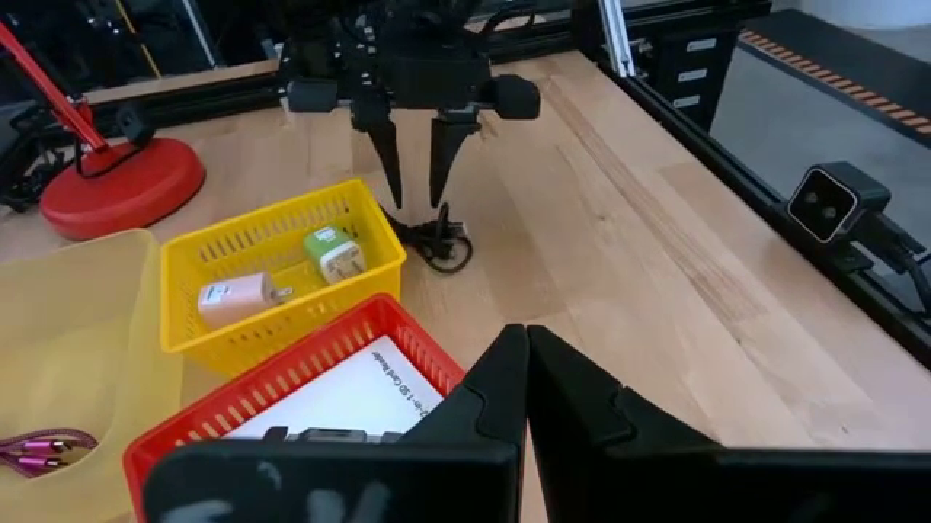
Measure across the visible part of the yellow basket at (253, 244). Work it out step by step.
True size: about 15.1 cm
Edges: (162, 323), (395, 235)
Size in the image = sqrt((395 - 162)^2 + (323 - 235)^2) = 249 px
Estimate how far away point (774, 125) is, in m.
2.058
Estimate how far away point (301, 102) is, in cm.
32.4
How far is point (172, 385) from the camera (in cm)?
30.1
